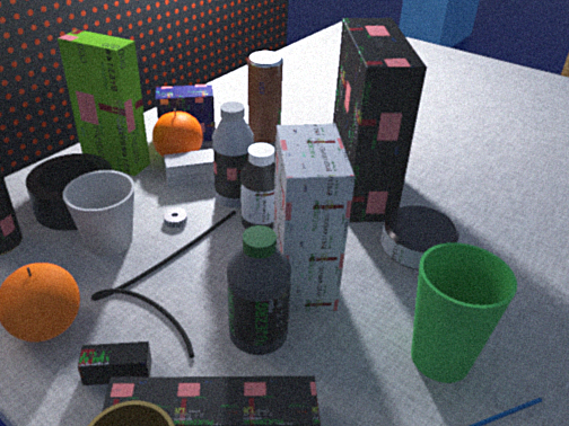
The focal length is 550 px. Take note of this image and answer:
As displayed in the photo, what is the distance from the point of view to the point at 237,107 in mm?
653

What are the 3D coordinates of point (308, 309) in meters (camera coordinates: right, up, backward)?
(0.025, -0.101, -0.577)

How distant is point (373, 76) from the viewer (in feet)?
1.902

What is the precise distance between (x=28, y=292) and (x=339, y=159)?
1.019 ft

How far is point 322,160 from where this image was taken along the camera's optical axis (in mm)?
496

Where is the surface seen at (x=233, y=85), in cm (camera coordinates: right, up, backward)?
(-9.7, 24.2, -101.9)

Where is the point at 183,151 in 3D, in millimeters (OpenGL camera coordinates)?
(-144, 88, -769)

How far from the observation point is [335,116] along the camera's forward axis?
76.1 centimetres

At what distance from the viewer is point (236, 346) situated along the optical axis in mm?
539

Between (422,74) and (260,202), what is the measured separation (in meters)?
0.230

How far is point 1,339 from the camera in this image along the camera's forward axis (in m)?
0.533

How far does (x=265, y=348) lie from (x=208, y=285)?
112mm

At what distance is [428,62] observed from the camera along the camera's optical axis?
112.9 centimetres

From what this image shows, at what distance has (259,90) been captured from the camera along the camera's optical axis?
0.789m

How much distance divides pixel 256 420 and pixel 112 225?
281 millimetres

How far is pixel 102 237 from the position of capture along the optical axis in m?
0.609
